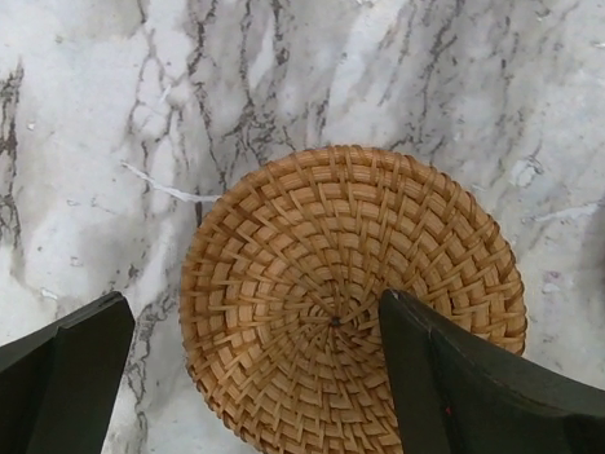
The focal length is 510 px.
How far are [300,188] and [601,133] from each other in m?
0.085

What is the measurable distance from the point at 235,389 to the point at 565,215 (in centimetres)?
11.2

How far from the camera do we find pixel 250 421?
16.2cm

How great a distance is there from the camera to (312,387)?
0.159 meters

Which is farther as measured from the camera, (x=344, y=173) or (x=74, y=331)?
(x=344, y=173)

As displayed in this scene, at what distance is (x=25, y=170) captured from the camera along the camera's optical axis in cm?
17.0

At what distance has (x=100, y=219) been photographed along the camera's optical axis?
0.169m

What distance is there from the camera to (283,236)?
0.505ft

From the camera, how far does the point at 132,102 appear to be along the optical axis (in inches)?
6.34

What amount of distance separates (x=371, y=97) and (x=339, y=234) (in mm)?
41

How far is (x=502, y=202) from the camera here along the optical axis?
15.0 centimetres

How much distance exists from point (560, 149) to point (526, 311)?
0.048 metres

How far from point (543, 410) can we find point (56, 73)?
0.166 metres

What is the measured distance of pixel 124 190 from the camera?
166mm

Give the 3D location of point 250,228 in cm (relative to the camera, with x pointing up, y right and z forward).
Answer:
(0.0, -1.6, 15.5)

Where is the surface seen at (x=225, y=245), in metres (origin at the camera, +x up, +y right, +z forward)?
(-0.006, -0.024, 0.157)

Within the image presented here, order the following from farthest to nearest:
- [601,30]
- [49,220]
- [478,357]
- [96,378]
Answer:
[49,220], [601,30], [96,378], [478,357]

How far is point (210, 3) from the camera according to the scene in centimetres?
15.3

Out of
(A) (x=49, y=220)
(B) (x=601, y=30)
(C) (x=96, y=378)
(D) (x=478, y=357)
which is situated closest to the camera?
(D) (x=478, y=357)

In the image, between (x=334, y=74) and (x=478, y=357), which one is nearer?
(x=478, y=357)

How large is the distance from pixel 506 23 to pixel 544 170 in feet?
0.137

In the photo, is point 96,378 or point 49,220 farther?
point 49,220

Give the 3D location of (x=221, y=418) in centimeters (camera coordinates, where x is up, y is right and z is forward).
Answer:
(-6.3, -2.6, 16.3)
